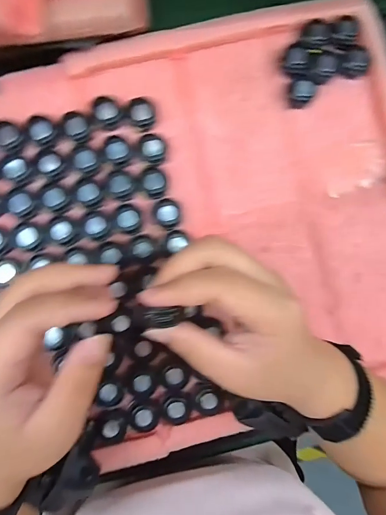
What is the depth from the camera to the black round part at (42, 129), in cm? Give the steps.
Opposite edges: (27, 130), (56, 130)
Actual size across the view ≈ 2.7 cm
Apparent size = 56 - 27 = 29 px
Focal length ≈ 340 px
Depth = focal length · actual size / apparent size = 340 · 2.7 / 29 = 31.7 cm
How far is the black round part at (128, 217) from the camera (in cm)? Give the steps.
Opposite edges: (128, 204), (128, 233)
Actual size across the view ≈ 2.7 cm
Apparent size = 233 - 204 = 29 px
Depth = focal length · actual size / apparent size = 340 · 2.7 / 29 = 31.7 cm
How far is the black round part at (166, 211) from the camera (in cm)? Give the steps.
Opposite edges: (167, 198), (167, 228)
Actual size across the view ≈ 2.8 cm
Apparent size = 228 - 198 = 30 px
Depth = focal length · actual size / apparent size = 340 · 2.8 / 30 = 31.7 cm
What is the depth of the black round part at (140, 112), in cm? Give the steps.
Opposite edges: (141, 98), (141, 130)
Actual size across the view ≈ 3.0 cm
Apparent size = 130 - 98 = 32 px
Depth = focal length · actual size / apparent size = 340 · 3.0 / 32 = 31.9 cm
